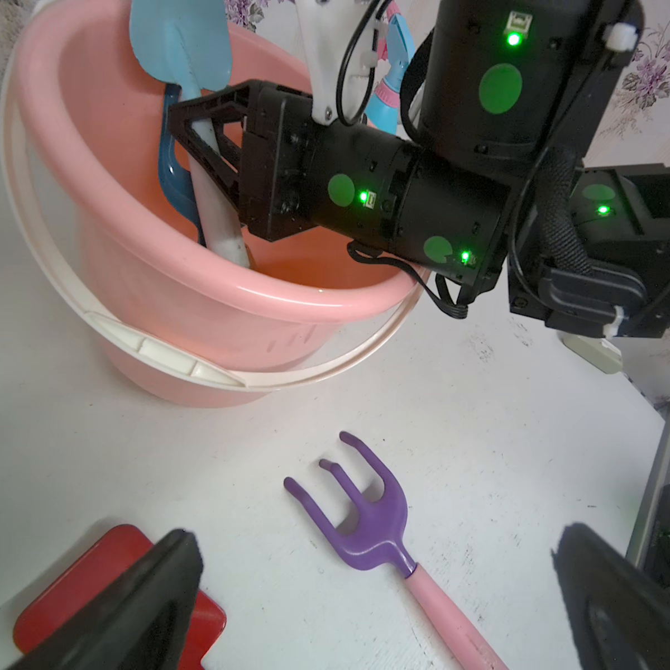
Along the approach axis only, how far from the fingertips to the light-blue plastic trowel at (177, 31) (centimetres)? 19.8
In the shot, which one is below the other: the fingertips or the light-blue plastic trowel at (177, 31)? the fingertips
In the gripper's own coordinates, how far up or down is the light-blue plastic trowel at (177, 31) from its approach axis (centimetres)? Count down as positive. -13.3
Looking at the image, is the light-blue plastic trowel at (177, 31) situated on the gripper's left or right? left
